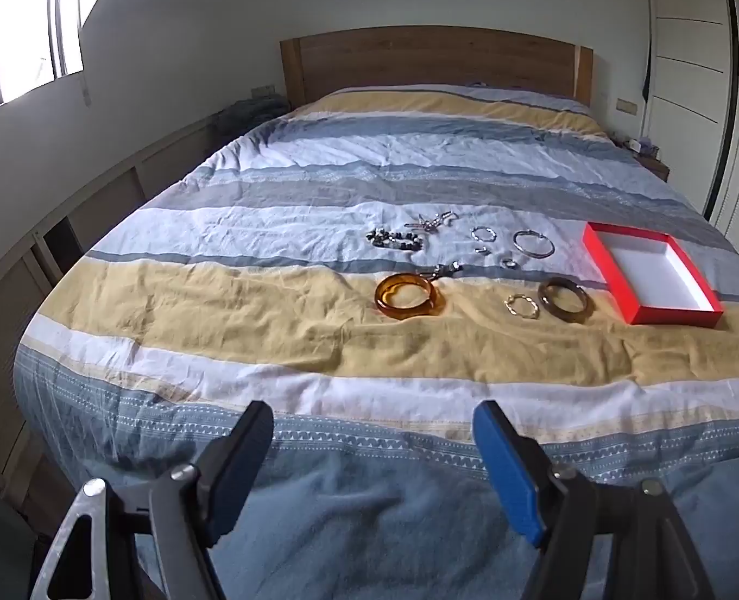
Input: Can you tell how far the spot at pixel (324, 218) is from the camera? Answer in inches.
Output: ~22.8 in
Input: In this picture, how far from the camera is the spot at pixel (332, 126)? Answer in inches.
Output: ~48.0 in
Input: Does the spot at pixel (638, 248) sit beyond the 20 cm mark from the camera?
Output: yep
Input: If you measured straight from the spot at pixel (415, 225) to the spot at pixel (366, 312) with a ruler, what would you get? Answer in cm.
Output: ~20.8 cm
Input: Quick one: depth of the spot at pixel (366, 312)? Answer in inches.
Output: ~15.3 in
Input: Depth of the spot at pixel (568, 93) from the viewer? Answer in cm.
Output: ~144.6 cm
